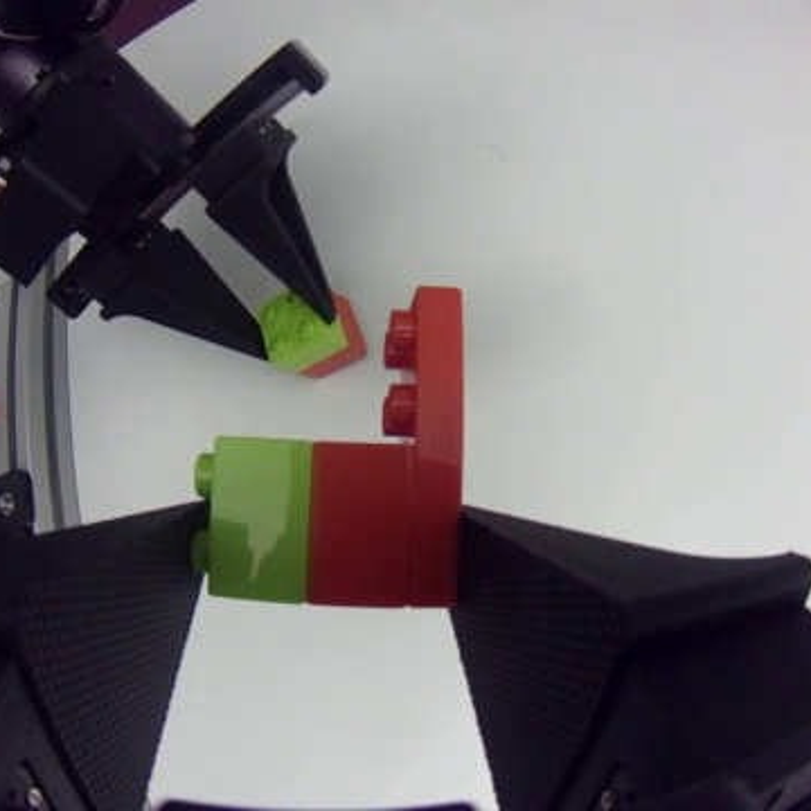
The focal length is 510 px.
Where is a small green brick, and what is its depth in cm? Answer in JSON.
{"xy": [300, 339], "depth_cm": 22.6}
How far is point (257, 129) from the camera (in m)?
0.164
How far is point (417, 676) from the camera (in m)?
0.205
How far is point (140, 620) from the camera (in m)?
0.080
